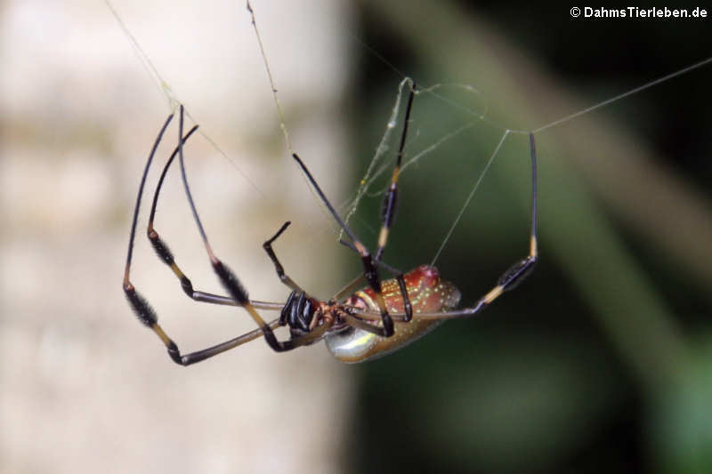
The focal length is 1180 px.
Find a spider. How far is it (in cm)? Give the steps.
Pixel: (347, 309)
Endpoints: (126, 274), (511, 288)
Apparent size = √((511 - 126)² + (288 - 274)²) = 385 px
Physical size ≈ 7.5 cm
Distance = focal length · physical size / apparent size = 1180 · 7.5 / 385 = 23.0 cm
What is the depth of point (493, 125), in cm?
29.7
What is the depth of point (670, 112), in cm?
30.7
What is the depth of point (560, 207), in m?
0.292
